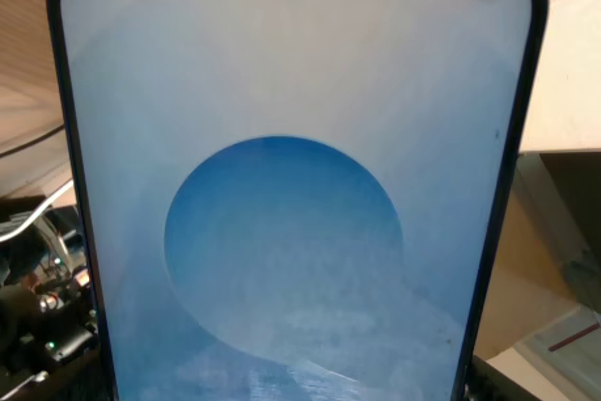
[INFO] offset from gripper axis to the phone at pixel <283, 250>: Right: 0.1 cm and up: 3.5 cm.
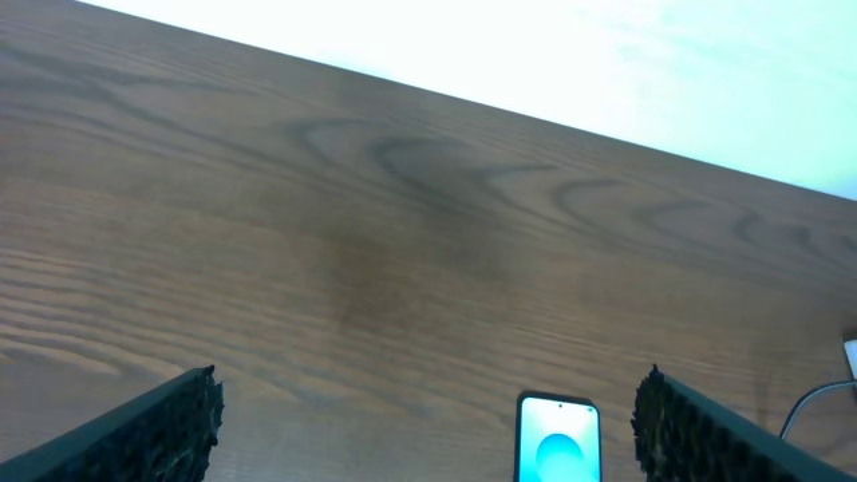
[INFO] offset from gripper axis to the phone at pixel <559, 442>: Right: 10.9 cm and down: 24.5 cm.
